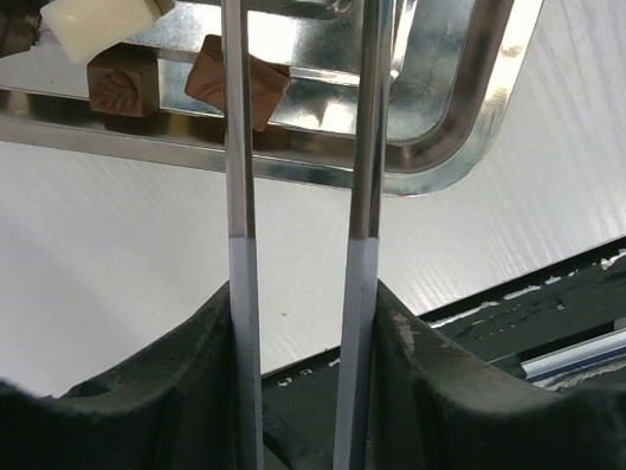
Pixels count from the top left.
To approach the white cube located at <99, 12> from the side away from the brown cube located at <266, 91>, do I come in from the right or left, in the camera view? Left
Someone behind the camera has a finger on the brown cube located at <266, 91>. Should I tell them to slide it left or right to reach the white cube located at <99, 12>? Left
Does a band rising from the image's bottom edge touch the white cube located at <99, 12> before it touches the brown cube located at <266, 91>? No
